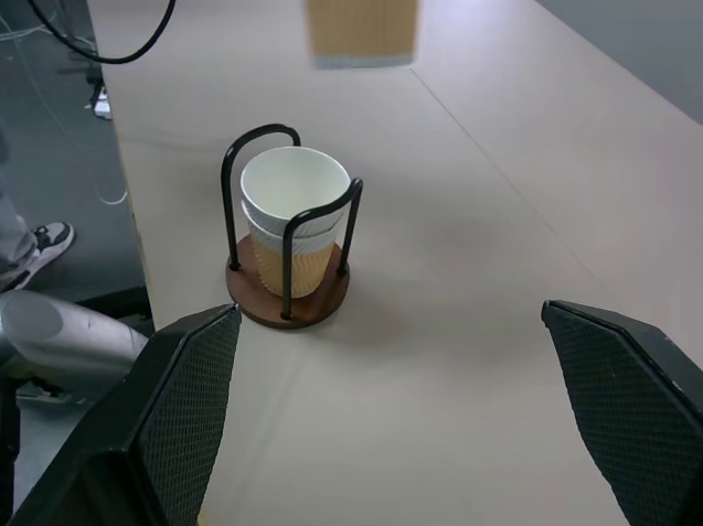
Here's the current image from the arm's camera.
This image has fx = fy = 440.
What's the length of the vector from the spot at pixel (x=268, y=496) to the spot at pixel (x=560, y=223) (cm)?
38.6 centimeters
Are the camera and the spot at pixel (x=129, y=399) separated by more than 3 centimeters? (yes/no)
yes
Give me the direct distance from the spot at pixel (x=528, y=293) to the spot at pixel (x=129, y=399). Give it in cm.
39.2 centimeters
